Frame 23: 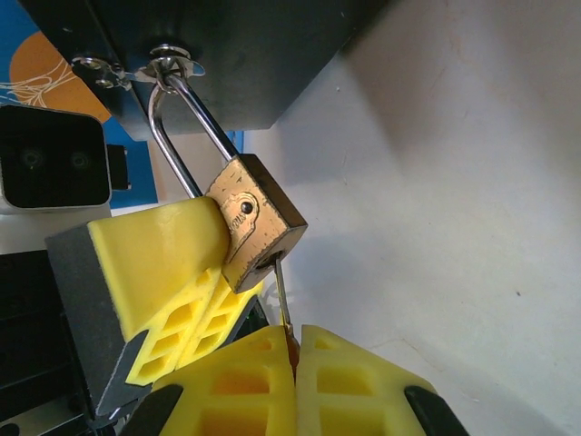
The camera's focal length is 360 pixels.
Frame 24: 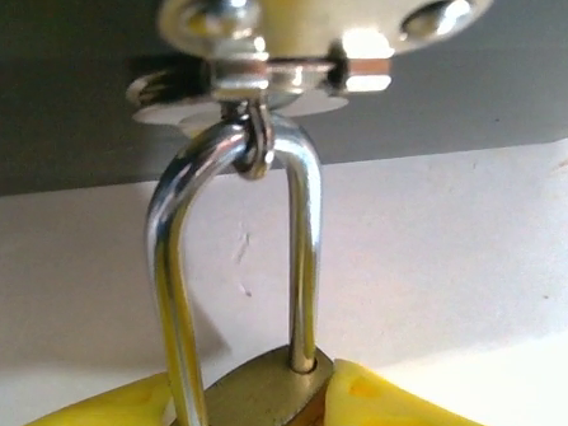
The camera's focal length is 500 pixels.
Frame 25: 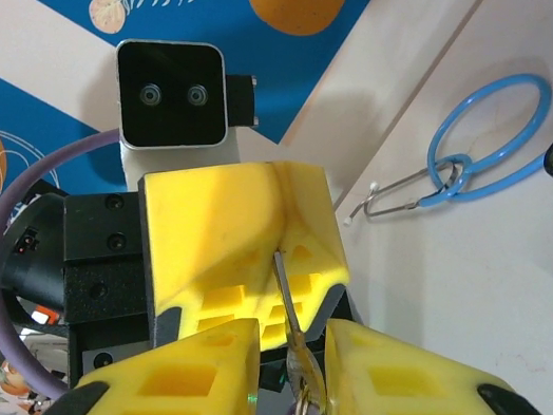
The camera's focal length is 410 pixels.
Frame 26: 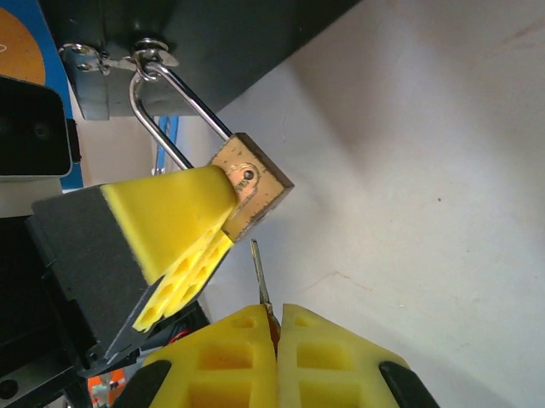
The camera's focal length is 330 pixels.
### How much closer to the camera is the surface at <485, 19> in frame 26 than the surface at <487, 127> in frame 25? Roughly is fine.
360 millimeters

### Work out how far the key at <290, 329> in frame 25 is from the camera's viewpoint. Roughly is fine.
around 99 millimeters

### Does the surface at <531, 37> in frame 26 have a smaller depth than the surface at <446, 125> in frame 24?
yep

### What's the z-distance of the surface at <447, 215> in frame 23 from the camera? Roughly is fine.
around 89 millimeters

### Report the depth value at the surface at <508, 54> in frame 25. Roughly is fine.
around 457 millimeters

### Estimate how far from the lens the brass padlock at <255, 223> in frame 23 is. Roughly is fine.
around 91 millimeters

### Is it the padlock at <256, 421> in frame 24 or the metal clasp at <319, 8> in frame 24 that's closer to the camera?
the metal clasp

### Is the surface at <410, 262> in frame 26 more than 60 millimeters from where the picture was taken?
yep

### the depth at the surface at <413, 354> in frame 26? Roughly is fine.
around 96 millimeters

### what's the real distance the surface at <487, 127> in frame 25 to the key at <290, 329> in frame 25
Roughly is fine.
around 411 millimeters

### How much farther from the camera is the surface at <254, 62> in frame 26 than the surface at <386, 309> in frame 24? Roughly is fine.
21 millimeters

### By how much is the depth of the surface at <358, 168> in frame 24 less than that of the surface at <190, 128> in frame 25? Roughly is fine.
47 millimeters

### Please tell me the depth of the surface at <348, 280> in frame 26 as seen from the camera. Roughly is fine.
around 121 millimeters

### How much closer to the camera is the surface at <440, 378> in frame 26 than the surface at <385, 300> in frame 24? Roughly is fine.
33 millimeters

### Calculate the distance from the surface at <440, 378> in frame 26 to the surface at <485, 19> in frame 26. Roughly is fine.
around 87 millimeters

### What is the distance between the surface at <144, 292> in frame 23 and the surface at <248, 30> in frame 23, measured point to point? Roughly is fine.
around 76 millimeters

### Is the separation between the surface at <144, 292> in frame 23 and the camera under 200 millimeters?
yep

